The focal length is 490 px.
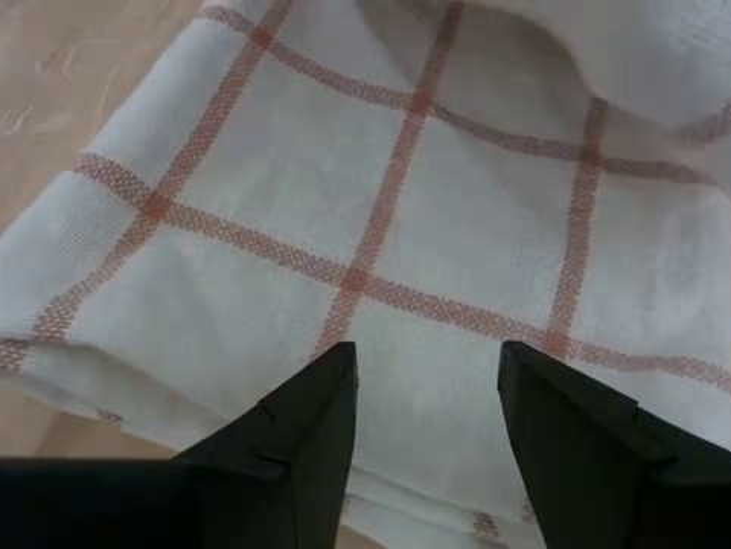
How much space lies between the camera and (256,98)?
0.529ft

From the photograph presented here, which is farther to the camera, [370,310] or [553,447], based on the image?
[370,310]

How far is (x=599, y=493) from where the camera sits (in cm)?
6.4

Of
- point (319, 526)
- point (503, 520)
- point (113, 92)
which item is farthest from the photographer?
point (113, 92)

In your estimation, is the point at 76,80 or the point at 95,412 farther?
the point at 76,80

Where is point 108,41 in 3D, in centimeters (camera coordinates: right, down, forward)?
(-9.1, -8.2, 17.4)

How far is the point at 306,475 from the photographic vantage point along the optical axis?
0.064 metres

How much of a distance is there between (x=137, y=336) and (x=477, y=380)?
0.301ft

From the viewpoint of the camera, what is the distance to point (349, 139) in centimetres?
16.2

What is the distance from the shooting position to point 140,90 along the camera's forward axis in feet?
0.487

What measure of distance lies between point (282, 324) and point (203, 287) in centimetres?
2.4

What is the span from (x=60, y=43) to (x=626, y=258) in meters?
0.205

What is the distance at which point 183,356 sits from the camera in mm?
129

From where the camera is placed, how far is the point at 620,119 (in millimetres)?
172

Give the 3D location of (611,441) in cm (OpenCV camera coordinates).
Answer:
(3.1, 2.1, 6.2)

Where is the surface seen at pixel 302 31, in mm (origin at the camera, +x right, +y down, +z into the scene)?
(-22, -86, 174)

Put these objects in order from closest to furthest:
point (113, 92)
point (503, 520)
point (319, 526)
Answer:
1. point (319, 526)
2. point (503, 520)
3. point (113, 92)

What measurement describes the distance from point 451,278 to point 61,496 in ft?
0.402

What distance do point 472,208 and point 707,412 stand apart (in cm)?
8.9

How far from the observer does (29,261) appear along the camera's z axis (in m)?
0.124

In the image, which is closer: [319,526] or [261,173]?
[319,526]

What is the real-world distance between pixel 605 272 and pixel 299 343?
3.81 inches

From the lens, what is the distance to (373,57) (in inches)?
6.95
